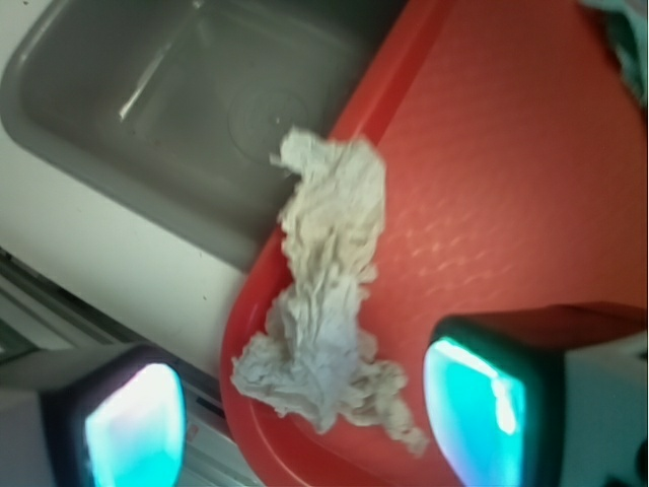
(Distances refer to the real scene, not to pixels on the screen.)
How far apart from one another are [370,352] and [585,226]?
0.11 metres

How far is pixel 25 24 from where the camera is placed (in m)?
0.15

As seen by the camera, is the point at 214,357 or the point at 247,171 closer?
the point at 214,357

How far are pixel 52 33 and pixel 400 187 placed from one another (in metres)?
0.19

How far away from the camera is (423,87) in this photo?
0.459 ft

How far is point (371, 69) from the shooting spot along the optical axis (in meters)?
0.13

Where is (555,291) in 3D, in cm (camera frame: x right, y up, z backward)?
(10.1, -1.8, -13.1)

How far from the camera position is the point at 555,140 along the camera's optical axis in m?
0.14

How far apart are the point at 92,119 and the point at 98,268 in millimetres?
101

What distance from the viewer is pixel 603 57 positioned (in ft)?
0.46

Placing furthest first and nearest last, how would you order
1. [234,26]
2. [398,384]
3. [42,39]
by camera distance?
[234,26], [42,39], [398,384]

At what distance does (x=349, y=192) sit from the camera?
11.5 centimetres

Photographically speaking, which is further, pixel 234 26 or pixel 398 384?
pixel 234 26

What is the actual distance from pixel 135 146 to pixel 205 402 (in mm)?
152

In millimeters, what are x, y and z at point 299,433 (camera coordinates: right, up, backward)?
(-3, -71, -125)

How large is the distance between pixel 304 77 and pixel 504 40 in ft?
0.37

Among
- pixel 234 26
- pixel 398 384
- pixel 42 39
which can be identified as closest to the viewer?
pixel 398 384

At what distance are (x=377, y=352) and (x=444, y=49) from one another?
133mm

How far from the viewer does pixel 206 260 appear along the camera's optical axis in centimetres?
14.1

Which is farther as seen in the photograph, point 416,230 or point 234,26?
point 234,26

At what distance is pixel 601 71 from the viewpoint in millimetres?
141

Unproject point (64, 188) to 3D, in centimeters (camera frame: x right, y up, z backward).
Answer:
(-10.9, 2.7, -14.3)

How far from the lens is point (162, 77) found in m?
0.21
